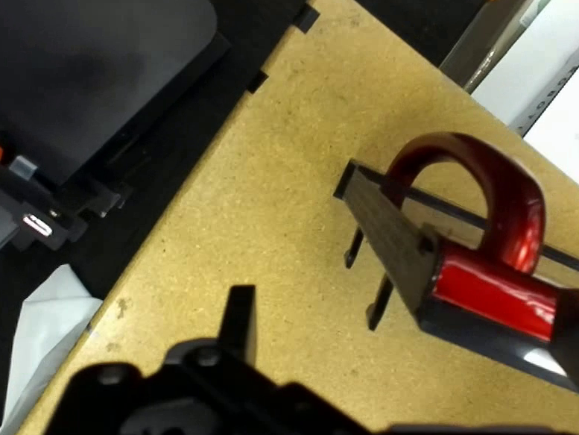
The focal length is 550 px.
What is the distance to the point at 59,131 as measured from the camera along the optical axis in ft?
1.248

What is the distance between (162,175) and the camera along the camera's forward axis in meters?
1.233

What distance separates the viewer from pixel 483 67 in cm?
92.0

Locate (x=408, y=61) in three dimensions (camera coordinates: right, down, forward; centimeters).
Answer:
(9.7, -12.6, 44.6)

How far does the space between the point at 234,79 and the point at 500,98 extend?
1.888 ft

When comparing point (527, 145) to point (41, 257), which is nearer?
point (527, 145)

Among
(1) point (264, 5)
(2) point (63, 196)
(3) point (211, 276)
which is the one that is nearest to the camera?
(2) point (63, 196)

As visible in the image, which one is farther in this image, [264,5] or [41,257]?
[41,257]

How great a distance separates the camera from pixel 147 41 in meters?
0.367

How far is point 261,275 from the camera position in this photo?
486 mm

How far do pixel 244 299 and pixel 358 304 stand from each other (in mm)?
362

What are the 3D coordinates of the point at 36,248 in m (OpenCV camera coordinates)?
(-0.576, 0.071, 1.264)

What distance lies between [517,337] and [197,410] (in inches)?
4.98

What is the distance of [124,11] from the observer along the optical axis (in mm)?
362

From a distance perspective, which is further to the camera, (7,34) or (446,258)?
(7,34)

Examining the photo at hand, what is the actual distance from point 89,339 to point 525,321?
1.359 ft

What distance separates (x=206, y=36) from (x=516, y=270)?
259 mm

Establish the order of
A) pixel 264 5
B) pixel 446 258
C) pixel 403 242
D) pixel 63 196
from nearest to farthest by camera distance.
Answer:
pixel 446 258 < pixel 403 242 < pixel 63 196 < pixel 264 5

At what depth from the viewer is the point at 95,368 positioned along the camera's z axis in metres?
0.106

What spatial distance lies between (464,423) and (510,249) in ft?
1.280

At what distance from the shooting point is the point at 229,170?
463 mm

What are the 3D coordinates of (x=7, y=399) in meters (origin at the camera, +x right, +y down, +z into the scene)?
(-0.685, 0.444, 1.341)

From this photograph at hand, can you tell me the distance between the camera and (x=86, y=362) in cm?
50.4
